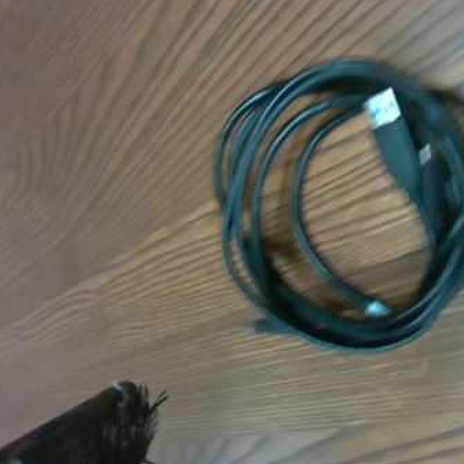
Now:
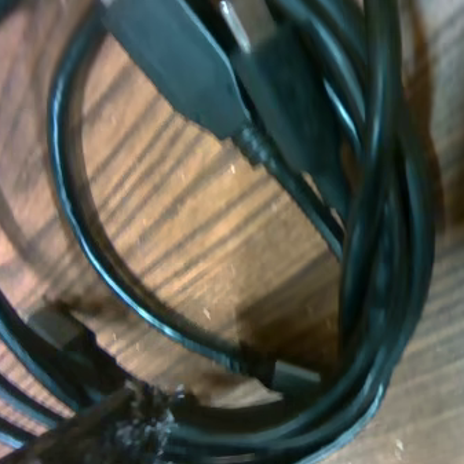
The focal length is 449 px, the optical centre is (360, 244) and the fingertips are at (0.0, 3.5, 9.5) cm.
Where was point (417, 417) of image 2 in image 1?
[438, 351]
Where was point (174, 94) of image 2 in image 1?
[388, 165]
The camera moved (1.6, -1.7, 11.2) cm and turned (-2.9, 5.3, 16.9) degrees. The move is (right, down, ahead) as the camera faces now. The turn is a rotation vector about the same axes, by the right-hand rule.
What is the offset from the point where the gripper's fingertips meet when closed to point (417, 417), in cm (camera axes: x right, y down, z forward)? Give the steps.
Match in image 1: (438, 351)
Lens distortion: small
With the camera's turn undone = (438, 351) rotated by (2.9, -5.3, -16.9) degrees = (419, 306)
Parallax in y = 306 - 417 = -111 px
Pixels from centre = 306 - 244 = 62 px
Depth = (focal length * move down - pixels from centre * move ahead) / parallax = (449 * (-1.7) - 62 * 11.2) / (-111) = (-763.3 - 694.4) / (-111) = -1457.7 / (-111) = 13.1 cm
Right of the camera = (x - centre x) * depth / focal length = (417 - 360) * 13.1 / 449 = 1.7 cm
Down from the camera = (y - centre y) * depth / focal length = (417 - 244) * 13.1 / 449 = 5.0 cm
From the fingertips = (right, down, depth) - fingertips = (1.7, 5.0, 13.1) - (0.0, 3.5, 9.5) = (1.7, 1.5, 3.6) cm
If I closed now, would that point be between the fingertips? no
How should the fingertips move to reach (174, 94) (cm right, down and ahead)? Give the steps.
Match in image 1: (388, 165)
Lens distortion: small
With the camera's turn undone = (388, 165) rotated by (2.9, -5.3, -16.9) degrees = (319, 143)
Parallax in x = 319 - 174 = 145 px
Pixels from centre = 319 - 360 = -41 px
Depth = (focal length * move right - pixels from centre * move ahead) / parallax = (449 * 1.6 - (-41) * 11.2) / 145 = (718.4 - (-459.2)) / 145 = 1177.6 / 145 = 8.1 cm
Right of the camera = (x - centre x) * depth / focal length = (174 - 360) * 8.1 / 449 = -3.4 cm
Down from the camera = (y - centre y) * depth / focal length = (94 - 244) * 8.1 / 449 = -2.7 cm
From the fingertips = (right, down, depth) - fingertips = (-3.4, -2.7, 8.1) - (0.0, 3.5, 9.5) = (-3.4, -6.2, -1.4) cm
If I closed now, would that point be between the fingertips? no
